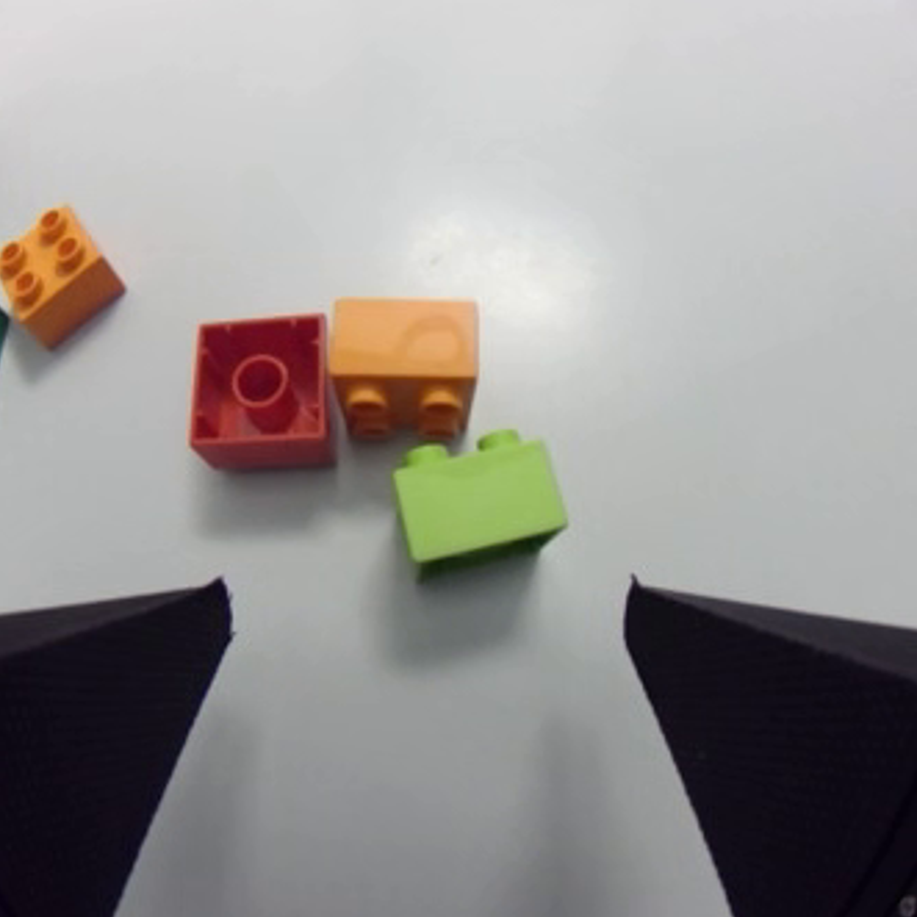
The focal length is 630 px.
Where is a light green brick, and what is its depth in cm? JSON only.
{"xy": [486, 505], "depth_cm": 12.2}
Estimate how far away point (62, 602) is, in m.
0.14
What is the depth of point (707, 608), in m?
0.08
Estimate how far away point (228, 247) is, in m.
0.18
